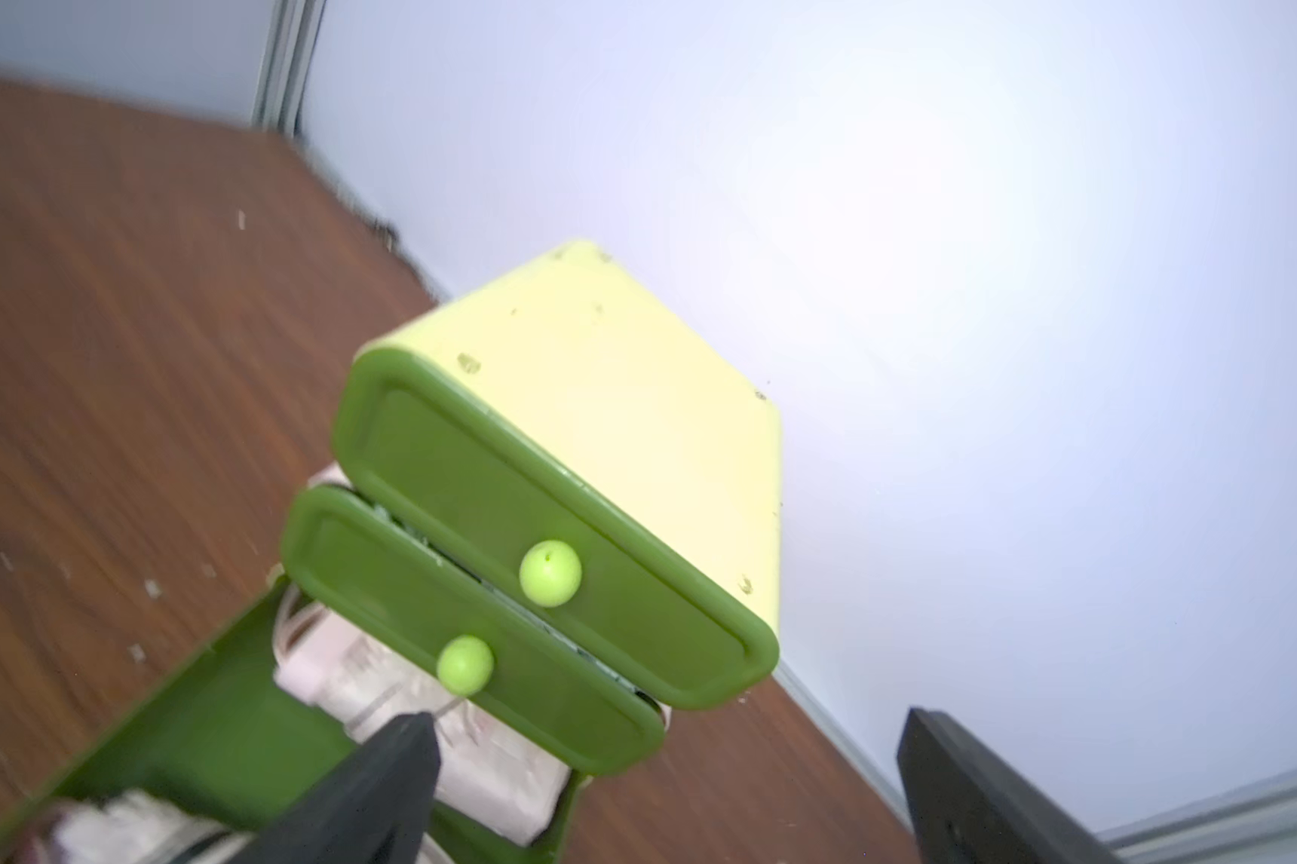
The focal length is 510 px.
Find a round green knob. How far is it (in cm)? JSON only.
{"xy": [549, 573], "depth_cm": 19.8}
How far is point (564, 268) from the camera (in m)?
0.327
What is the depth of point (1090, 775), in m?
0.461
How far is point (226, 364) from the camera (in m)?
0.407
